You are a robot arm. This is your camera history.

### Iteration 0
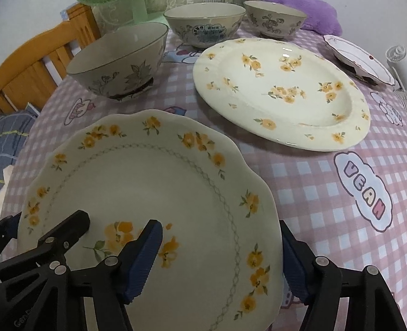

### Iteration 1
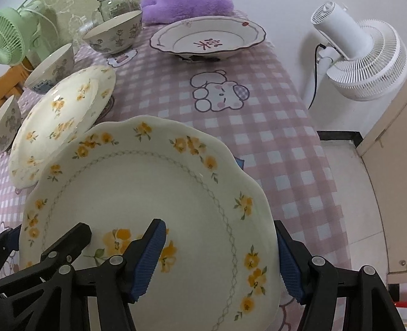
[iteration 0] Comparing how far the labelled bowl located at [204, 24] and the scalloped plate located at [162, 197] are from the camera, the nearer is the scalloped plate.

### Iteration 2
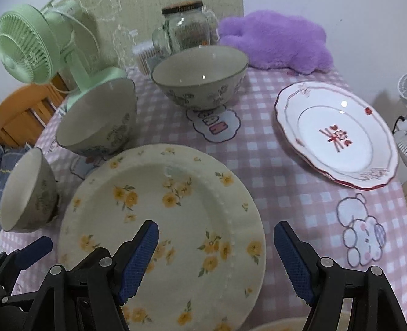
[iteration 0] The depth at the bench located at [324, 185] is 14 centimeters.
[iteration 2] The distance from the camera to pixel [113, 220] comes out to 18 centimeters.

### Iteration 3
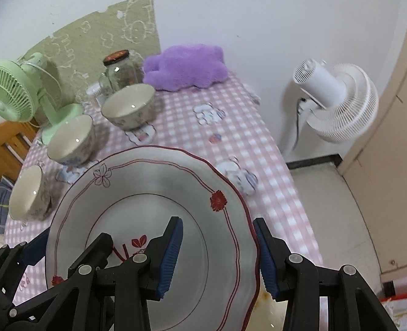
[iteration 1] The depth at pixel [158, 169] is 14 centimeters.

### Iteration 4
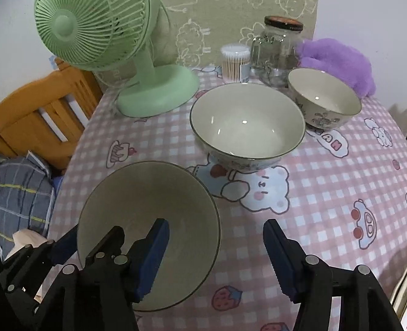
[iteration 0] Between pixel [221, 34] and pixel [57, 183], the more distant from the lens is pixel [221, 34].

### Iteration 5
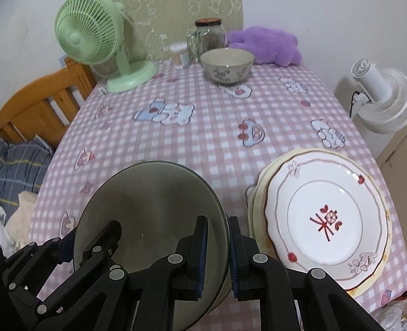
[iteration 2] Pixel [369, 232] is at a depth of 13 centimeters.
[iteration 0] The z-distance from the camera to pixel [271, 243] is 9 centimeters.
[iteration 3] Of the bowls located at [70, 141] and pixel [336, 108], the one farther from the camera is pixel [336, 108].
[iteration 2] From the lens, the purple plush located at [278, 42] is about 26 centimeters away.
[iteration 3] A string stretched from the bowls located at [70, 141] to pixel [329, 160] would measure 142 centimeters.
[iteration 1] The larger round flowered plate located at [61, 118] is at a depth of 22 centimeters.
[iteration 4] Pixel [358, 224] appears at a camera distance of 17 centimeters.
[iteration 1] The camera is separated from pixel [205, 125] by 18 centimeters.
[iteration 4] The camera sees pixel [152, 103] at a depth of 31 centimeters.
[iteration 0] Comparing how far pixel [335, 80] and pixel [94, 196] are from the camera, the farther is pixel [335, 80].
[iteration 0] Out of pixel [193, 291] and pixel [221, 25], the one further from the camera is pixel [221, 25].
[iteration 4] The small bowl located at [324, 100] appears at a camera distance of 26 centimeters.
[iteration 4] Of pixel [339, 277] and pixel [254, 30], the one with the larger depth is pixel [254, 30].
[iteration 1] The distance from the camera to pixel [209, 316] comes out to 9 centimeters.
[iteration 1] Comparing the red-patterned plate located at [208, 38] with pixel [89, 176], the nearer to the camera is pixel [89, 176].
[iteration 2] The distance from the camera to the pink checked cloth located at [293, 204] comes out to 17 centimeters.
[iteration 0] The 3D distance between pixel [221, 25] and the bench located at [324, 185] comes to 23 centimeters.
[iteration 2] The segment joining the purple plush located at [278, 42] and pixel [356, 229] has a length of 31 centimeters.
